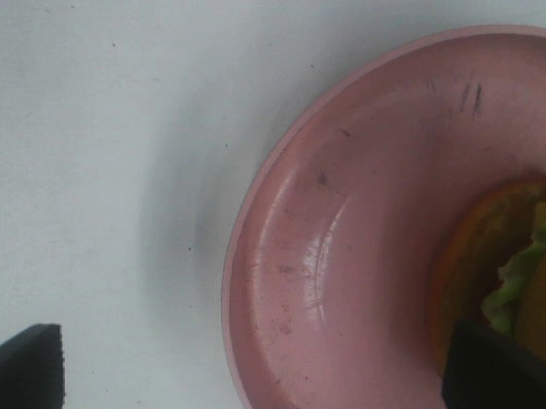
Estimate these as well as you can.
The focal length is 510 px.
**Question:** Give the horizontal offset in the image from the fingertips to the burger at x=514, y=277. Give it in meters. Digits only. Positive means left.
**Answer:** -0.089

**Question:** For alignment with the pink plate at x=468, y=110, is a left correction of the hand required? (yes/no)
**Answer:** no

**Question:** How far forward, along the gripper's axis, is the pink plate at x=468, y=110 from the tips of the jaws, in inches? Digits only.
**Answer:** 4.0

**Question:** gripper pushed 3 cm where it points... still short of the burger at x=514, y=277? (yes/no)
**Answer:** yes

